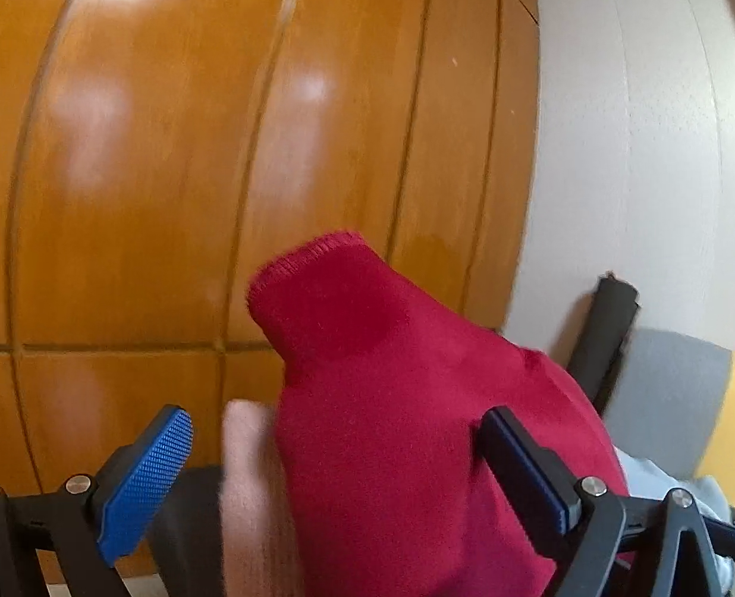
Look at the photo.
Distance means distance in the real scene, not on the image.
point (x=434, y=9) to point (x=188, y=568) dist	1267 millimeters.
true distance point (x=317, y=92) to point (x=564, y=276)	1044 millimeters.
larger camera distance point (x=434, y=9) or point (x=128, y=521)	Point (x=434, y=9).
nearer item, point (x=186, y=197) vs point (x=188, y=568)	Point (x=188, y=568).
